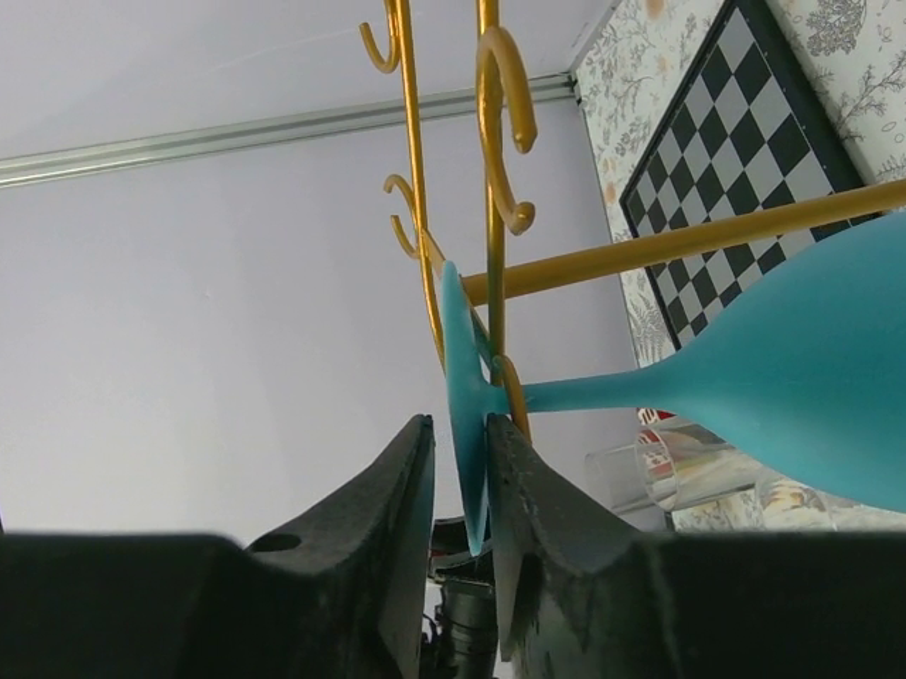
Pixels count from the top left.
With the gripper as reference, the floral cloth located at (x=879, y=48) sits to the right.
The floral cloth sits 40 centimeters from the camera.
